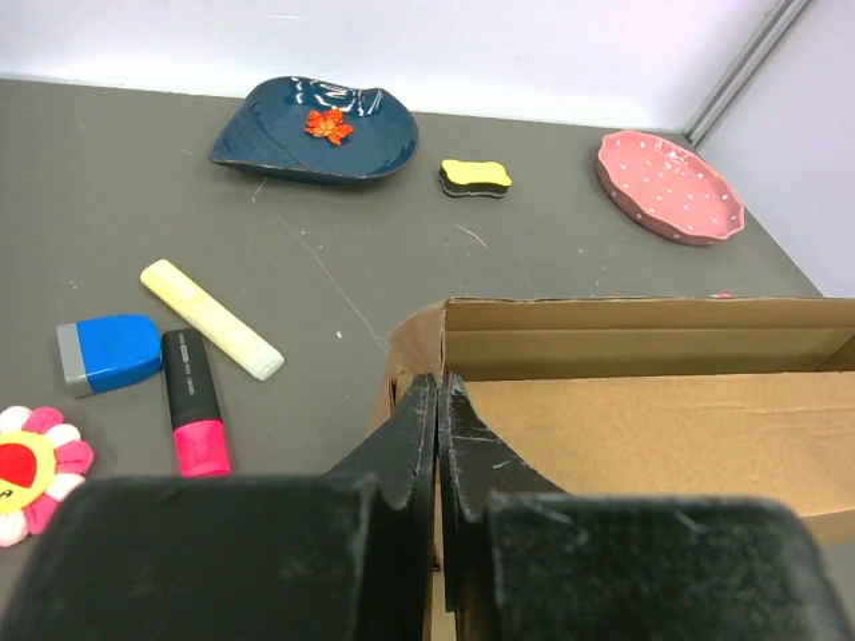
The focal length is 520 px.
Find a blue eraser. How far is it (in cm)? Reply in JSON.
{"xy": [108, 353], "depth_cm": 31.1}
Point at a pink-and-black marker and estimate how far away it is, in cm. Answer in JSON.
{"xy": [194, 407], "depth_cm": 31.1}
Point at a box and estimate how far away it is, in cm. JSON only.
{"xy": [669, 394], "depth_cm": 19.9}
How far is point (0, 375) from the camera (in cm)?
30.5
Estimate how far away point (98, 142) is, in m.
0.44
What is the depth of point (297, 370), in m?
0.36
